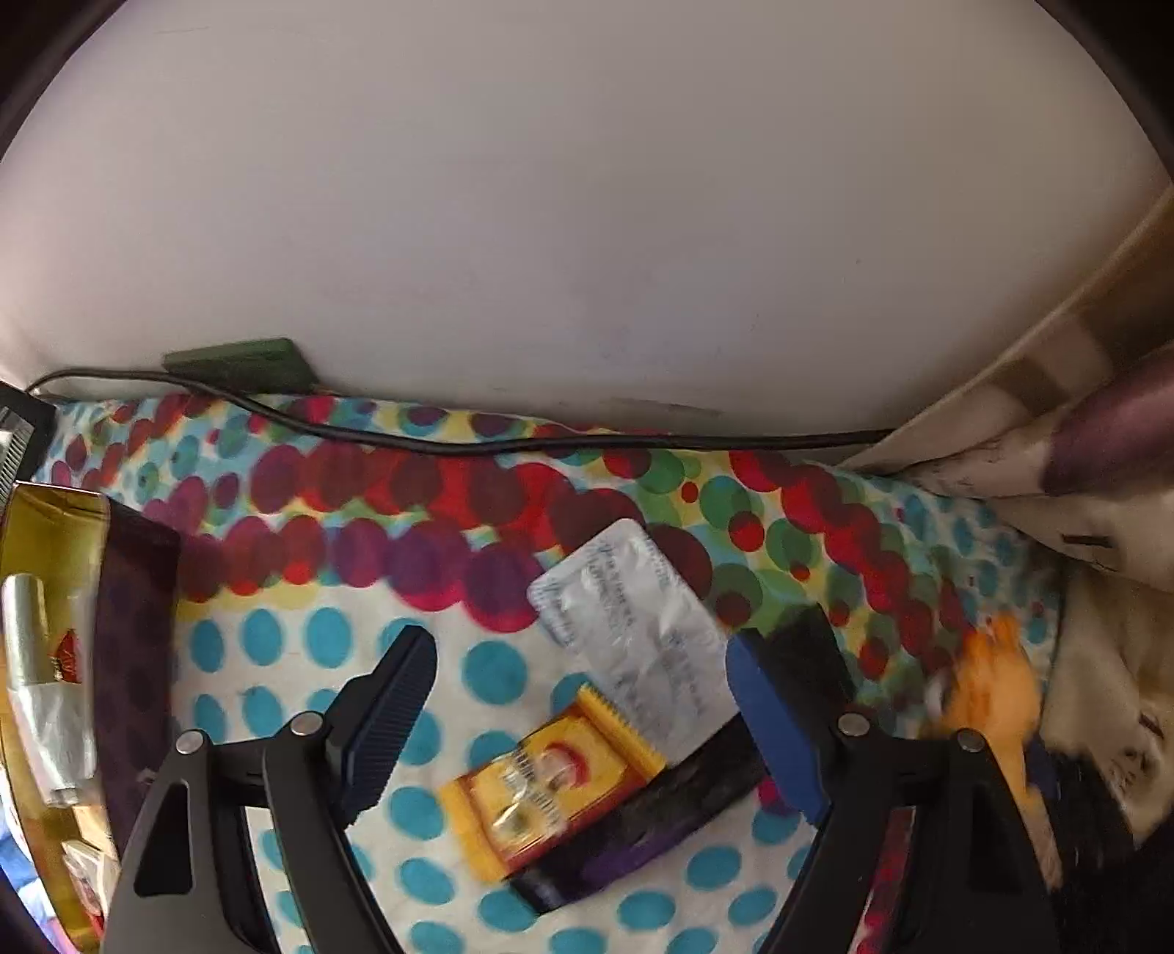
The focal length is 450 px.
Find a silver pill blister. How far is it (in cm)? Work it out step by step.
Position in the image: (639, 624)
Opposite edges: (592, 683), (698, 599)
Size in the image = √((698 - 592)² + (683 - 599)²) = 135 px
Real size ≈ 4.5 cm
Distance from the camera = focal length · real size / size in the image = 450 · 4.5 / 135 = 15.0 cm
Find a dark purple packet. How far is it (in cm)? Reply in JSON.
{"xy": [661, 823], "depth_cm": 12.5}
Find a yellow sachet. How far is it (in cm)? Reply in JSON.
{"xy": [544, 786], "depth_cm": 12.7}
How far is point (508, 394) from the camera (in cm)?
19.2
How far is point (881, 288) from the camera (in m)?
0.14
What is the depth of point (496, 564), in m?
0.15
